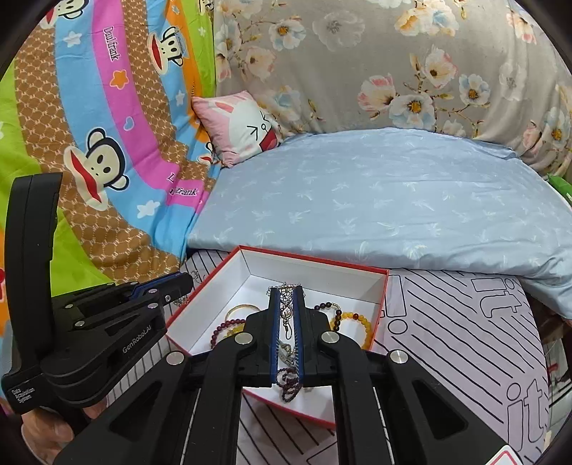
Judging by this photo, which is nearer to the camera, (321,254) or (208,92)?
(321,254)

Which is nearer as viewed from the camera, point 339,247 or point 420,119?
point 339,247

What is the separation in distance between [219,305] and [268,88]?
1.006m

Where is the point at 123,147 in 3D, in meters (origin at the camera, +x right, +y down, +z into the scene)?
(-0.437, -0.249, 0.433)

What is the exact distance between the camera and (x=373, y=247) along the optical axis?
32.4cm

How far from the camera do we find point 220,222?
0.479 m

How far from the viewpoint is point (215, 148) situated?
0.825 metres

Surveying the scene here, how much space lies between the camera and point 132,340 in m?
0.079

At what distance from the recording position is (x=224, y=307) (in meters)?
0.329

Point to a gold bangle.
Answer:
(243, 308)

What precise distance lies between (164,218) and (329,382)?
54.6cm

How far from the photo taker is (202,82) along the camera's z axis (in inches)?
28.72

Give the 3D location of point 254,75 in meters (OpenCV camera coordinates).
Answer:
(-0.159, -0.802, 0.849)

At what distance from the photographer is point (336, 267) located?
0.279 meters

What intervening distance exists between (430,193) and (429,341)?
351 mm

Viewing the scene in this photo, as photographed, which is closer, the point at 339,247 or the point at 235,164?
the point at 339,247

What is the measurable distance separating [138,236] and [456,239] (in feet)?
2.056

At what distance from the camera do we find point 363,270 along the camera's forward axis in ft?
0.850
